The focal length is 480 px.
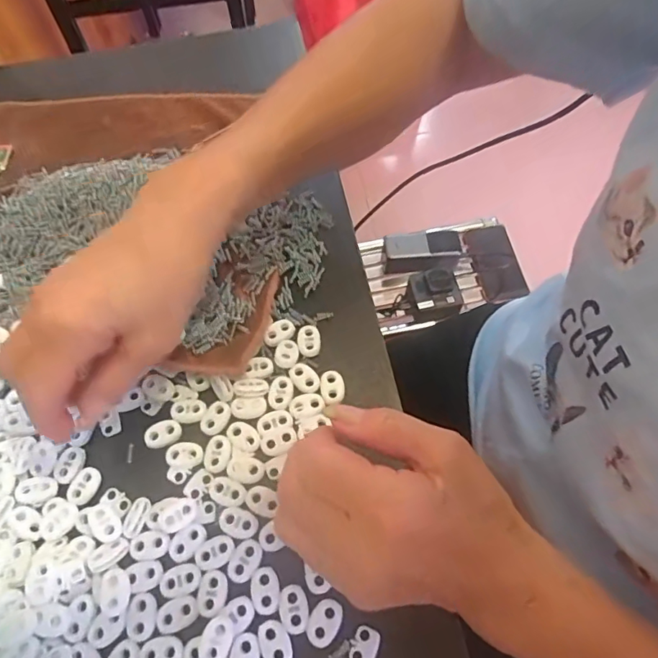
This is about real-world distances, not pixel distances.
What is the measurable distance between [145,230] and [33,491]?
0.173 metres

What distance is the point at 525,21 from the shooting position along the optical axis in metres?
0.276

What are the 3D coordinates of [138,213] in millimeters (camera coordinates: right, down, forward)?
(-98, -59, 244)

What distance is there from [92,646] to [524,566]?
220mm

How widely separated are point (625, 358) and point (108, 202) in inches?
14.15

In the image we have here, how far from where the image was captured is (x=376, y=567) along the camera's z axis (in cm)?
20.9

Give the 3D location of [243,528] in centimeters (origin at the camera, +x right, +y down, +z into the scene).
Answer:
(-4.9, 11.3, 26.8)

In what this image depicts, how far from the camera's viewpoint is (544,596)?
0.213 meters

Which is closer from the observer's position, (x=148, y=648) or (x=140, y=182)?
(x=148, y=648)

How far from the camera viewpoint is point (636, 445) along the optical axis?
0.804 feet

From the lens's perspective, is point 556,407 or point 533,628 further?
point 556,407

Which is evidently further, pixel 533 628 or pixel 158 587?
pixel 158 587

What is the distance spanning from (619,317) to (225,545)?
0.241m

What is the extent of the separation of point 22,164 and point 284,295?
27.0cm

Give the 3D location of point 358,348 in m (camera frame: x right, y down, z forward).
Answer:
(0.019, 0.013, 0.329)

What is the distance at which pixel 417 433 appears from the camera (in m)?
0.227

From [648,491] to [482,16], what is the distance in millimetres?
270

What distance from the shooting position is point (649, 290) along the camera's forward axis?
0.233 meters

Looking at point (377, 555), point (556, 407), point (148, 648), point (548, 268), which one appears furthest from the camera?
point (548, 268)

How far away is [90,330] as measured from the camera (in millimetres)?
219

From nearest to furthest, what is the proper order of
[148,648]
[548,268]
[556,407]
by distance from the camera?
[148,648]
[556,407]
[548,268]

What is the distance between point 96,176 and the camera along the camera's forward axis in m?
0.374

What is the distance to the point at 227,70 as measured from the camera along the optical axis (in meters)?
0.515
